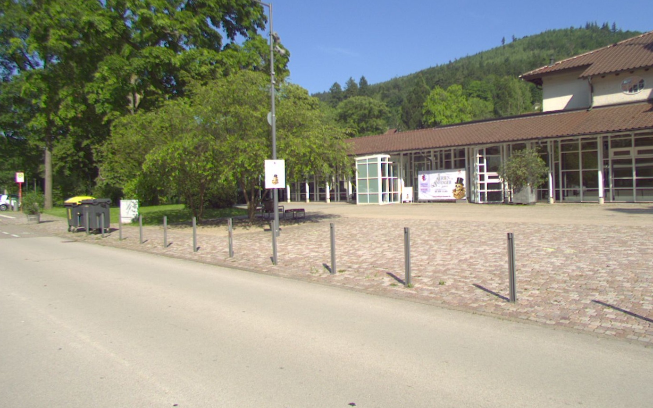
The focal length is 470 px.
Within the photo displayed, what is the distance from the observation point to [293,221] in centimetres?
2084

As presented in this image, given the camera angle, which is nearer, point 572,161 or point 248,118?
point 248,118

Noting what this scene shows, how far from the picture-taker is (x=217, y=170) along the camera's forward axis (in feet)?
58.1

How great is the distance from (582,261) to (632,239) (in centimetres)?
276

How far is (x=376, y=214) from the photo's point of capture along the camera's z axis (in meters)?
22.4

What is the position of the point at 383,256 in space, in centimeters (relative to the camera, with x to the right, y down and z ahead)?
(123, 110, 1012)

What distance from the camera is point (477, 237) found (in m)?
12.1

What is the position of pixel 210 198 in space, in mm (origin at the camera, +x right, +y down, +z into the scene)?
(-6191, -283, 25817)

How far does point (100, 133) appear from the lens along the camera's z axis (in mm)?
42577

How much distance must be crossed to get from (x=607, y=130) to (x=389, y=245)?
1469cm

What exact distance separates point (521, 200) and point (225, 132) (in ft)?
46.9

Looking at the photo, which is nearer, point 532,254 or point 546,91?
point 532,254

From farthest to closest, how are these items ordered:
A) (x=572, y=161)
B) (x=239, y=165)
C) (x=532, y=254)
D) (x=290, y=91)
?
(x=572, y=161), (x=290, y=91), (x=239, y=165), (x=532, y=254)

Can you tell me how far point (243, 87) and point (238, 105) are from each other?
0.68 meters

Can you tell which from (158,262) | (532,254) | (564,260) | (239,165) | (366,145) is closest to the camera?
(564,260)

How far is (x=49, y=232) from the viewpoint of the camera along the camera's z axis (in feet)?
74.8

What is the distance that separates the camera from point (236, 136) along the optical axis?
18384 mm

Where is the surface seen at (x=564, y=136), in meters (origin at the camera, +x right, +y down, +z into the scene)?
(11.39, -3.15, 21.67)

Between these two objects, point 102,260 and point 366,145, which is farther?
point 366,145

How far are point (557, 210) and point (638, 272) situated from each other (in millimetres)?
13598

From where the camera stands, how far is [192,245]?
1439cm

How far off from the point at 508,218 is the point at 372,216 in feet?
21.6

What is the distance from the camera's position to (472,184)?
87.2 feet
